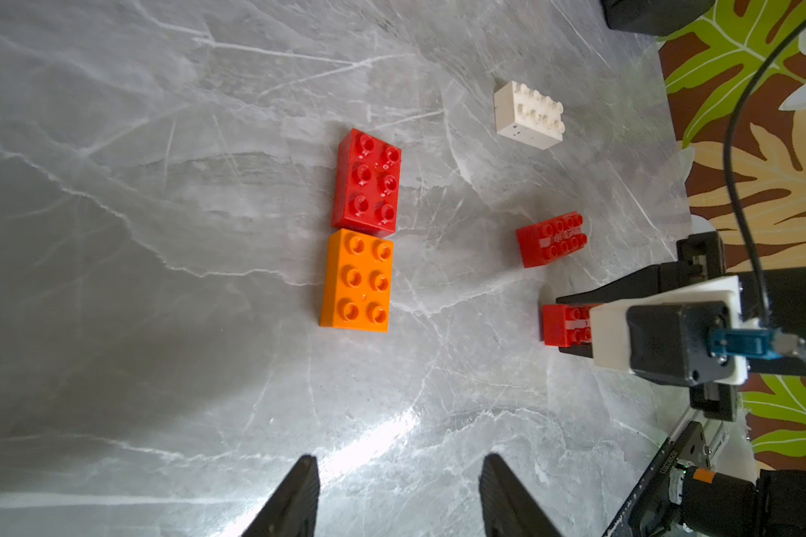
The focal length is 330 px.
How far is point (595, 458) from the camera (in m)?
0.314
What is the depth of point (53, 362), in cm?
12.3
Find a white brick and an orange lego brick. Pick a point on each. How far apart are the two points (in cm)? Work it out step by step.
White brick: pixel (529, 120), depth ~ 26.4 cm
Orange lego brick: pixel (357, 298), depth ~ 17.0 cm
Gap across the image ~ 18.2 cm
Depth gap = 26.4 - 17.0 = 9.4 cm
Total distance = sqrt(gap across the image**2 + depth gap**2) = sqrt(18.2**2 + 9.4**2) = 20.5 cm
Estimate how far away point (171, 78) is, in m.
0.150
